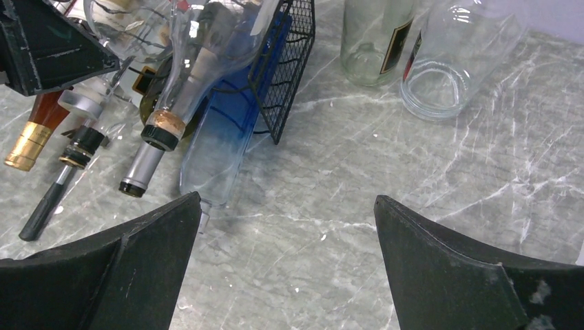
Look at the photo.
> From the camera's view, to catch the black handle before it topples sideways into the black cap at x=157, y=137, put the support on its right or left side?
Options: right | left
right
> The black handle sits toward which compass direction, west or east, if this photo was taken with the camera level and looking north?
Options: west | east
west
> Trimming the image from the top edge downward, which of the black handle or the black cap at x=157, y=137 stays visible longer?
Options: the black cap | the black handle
the black handle
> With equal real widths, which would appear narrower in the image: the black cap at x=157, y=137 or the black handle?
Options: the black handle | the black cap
the black handle
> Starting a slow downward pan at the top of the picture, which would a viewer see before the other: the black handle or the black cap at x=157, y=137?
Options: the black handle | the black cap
the black cap
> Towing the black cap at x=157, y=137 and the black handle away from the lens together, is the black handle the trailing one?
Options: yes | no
no
